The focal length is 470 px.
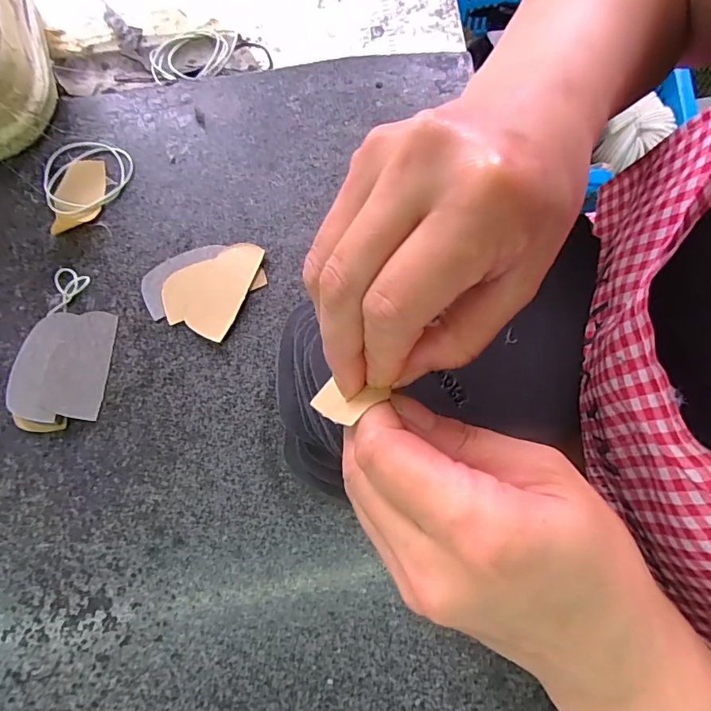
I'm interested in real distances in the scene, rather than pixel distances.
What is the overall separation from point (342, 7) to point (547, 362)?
34.0 centimetres

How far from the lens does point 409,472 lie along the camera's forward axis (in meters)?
0.15

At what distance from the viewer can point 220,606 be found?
0.27 metres

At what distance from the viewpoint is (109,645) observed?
0.27 m

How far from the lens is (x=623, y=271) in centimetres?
21.7

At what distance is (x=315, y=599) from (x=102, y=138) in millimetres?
352

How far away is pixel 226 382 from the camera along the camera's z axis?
0.990 ft

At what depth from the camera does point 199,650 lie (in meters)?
0.27

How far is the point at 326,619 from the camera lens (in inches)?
10.58

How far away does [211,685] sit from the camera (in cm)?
26.3

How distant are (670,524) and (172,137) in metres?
0.38

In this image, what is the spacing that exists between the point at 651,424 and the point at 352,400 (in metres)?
0.11

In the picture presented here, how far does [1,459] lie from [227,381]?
0.15 meters

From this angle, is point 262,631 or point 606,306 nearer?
point 606,306

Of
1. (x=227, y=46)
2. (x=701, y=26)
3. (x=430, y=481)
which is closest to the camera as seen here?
(x=430, y=481)

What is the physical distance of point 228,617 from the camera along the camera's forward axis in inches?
10.65

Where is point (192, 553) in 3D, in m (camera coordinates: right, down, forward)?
(-0.098, 0.119, 0.279)

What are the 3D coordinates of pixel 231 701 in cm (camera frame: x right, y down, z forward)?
(-6.9, 19.4, 26.0)

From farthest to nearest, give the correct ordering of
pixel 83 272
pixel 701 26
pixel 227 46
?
1. pixel 227 46
2. pixel 83 272
3. pixel 701 26

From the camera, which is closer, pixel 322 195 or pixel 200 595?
pixel 200 595

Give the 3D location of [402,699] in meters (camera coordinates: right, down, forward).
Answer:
(0.026, 0.191, 0.258)

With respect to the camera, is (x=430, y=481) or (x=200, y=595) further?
(x=200, y=595)

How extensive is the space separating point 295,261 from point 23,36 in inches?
10.16
